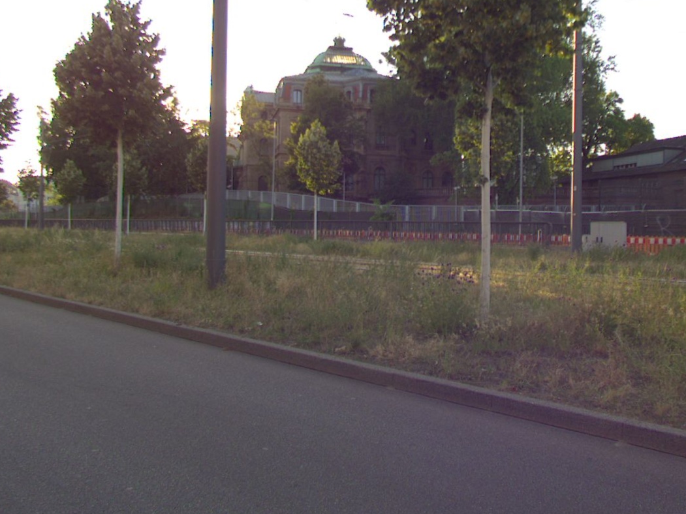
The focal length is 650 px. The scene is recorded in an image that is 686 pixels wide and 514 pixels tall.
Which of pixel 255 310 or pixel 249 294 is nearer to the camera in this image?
pixel 255 310

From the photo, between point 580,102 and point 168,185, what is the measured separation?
60.4 metres

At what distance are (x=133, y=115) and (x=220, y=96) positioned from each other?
3112mm

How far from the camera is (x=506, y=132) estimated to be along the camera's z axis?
23018 millimetres

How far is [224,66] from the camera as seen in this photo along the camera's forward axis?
38.5 ft

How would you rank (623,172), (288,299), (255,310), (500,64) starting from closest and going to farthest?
(500,64)
(255,310)
(288,299)
(623,172)

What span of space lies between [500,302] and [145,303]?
5569 millimetres

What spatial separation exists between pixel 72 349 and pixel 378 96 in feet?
207

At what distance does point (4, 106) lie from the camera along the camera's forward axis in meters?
22.0

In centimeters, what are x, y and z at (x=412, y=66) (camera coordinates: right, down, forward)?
(83, -221, 757)

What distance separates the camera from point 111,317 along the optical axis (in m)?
9.37

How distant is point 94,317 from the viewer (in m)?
9.69

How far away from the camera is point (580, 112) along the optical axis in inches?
825

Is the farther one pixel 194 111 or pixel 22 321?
pixel 194 111

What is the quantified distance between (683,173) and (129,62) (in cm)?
5559

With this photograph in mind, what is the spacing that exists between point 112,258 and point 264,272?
4.92 m

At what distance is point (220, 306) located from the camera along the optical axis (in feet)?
31.0

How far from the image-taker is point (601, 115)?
250ft

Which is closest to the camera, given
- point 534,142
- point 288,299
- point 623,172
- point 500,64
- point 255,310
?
point 500,64

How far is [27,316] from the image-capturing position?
33.3ft

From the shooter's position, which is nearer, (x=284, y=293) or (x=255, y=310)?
(x=255, y=310)

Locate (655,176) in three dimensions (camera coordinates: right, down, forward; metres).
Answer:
(30.67, -7.63, 61.47)

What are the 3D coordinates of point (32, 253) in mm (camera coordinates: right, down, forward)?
(-8585, -137, 18853)
